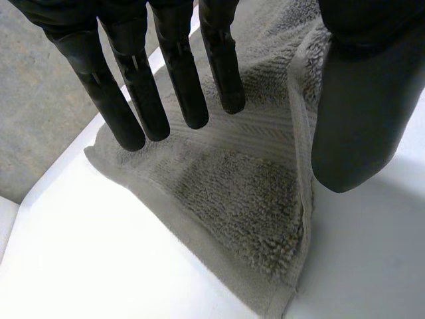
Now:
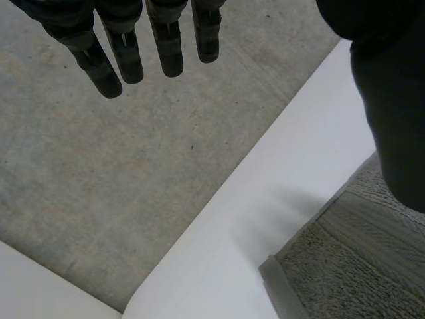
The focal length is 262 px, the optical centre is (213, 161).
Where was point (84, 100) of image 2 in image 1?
out of view
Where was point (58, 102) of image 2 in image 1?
out of view
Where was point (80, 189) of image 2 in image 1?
out of view
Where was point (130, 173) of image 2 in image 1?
[19, 78]
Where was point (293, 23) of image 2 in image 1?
out of view
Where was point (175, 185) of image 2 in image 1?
[67, 94]
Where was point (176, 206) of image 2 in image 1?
[69, 113]
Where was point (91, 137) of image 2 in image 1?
out of view
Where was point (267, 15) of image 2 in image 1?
out of view
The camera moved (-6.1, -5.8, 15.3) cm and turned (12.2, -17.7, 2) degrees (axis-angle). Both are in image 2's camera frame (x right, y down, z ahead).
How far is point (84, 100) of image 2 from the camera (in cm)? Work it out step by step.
Match in image 1: out of view, so can't triangulate
Estimated depth ≈ 48.9 cm
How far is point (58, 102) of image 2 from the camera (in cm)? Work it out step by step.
Match in image 1: out of view, so can't triangulate
Estimated depth ≈ 48.2 cm
